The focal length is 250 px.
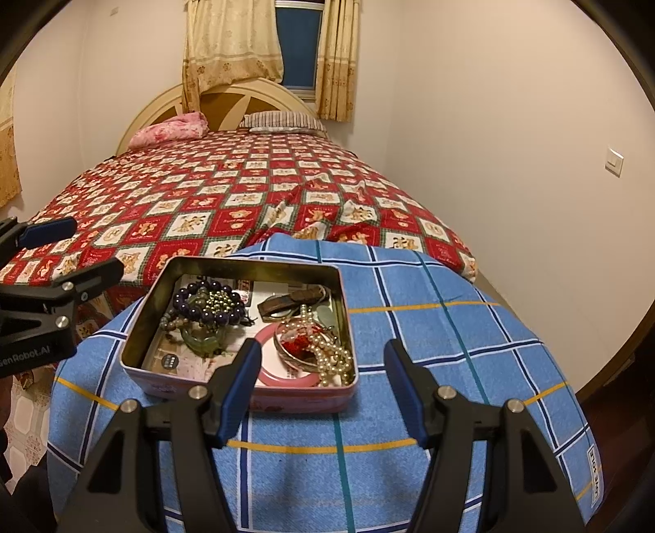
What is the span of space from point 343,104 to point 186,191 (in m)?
1.840

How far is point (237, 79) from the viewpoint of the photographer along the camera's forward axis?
147.2cm

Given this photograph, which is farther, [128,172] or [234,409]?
[128,172]

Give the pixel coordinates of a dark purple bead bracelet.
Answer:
(197, 306)

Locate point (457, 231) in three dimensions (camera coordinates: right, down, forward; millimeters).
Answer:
(906, -313, 1447)

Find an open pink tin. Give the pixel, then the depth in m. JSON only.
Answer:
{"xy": [303, 400], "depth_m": 0.174}

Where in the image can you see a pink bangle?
[278,381]

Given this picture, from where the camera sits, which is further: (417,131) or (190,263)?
(417,131)

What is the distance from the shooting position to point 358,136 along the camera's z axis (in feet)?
6.867

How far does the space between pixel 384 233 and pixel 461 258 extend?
0.198 m

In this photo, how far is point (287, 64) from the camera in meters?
1.560

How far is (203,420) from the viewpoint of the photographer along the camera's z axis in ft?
0.209

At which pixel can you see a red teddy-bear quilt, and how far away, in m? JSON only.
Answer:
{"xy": [229, 197], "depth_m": 0.514}

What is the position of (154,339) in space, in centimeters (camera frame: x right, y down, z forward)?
(-17.2, 6.2, 21.5)

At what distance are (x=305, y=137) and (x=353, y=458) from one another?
170.5cm

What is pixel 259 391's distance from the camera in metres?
0.162

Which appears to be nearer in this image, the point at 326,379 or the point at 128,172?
the point at 326,379

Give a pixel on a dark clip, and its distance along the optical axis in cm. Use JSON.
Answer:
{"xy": [283, 304], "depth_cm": 26.8}

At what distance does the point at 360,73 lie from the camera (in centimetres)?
166.9

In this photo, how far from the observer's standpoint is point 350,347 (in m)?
0.203

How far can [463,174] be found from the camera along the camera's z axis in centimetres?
130.3

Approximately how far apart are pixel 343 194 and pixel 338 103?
1.776 meters

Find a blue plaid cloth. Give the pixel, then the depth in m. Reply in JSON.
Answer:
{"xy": [430, 328], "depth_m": 0.269}
